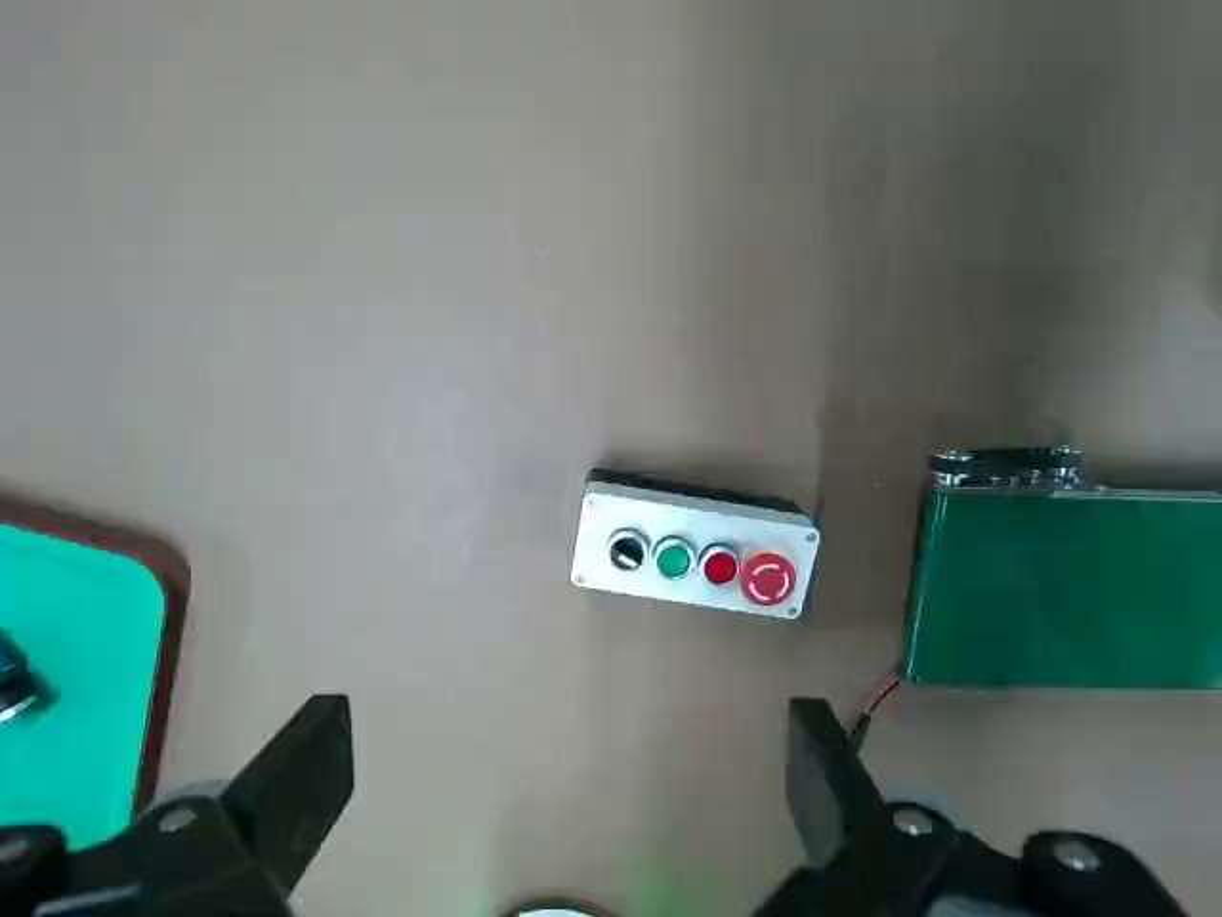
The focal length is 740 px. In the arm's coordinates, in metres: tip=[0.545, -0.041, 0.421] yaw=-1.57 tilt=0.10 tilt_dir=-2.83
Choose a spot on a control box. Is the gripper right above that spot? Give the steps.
Control box: pixel (655, 539)
Where the gripper would land: (594, 411)
Error right in the image ≈ 0.042 m
Error up in the image ≈ -0.082 m
Image right, in the arm's axes = (cos(yaw), sin(yaw)) = (cos(-1.57), sin(-1.57)) = (0.001, -1.000)
Image up, in the arm's axes = (-sin(yaw), cos(yaw)) = (1.000, 0.001)
Move = error right · image right + error up · image up = 0.042 · (0.001, -1.000) + (-0.082) · (1.000, 0.001) = (-0.082, -0.042) m
Goal = tip + move = (0.545, -0.041) + (-0.082, -0.042) = (0.463, -0.083) m
Length of the move = √((-0.082)² + (-0.042)²) = 0.092 m
Lined up (within 0.02 m)? 0.092 ≥ 0.02, so no
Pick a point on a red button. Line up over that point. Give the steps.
Red button: pixel (770, 577)
Where the gripper would land: (594, 411)
Error right in the image ≈ 0.120 m
Error up in the image ≈ -0.105 m
Image right, in the arm's axes = (cos(yaw), sin(yaw)) = (cos(-1.57), sin(-1.57)) = (0.001, -1.000)
Image up, in the arm's axes = (-sin(yaw), cos(yaw)) = (1.000, 0.001)
Move = error right · image right + error up · image up = 0.120 · (0.001, -1.000) + (-0.105) · (1.000, 0.001) = (-0.105, -0.120) m
Goal = tip + move = (0.545, -0.041) + (-0.105, -0.120) = (0.440, -0.161) m
Length of the move = √((-0.105)² + (-0.120)²) = 0.159 m
Lined up to begin with (within 0.02 m)? 0.159 ≥ 0.02, so no
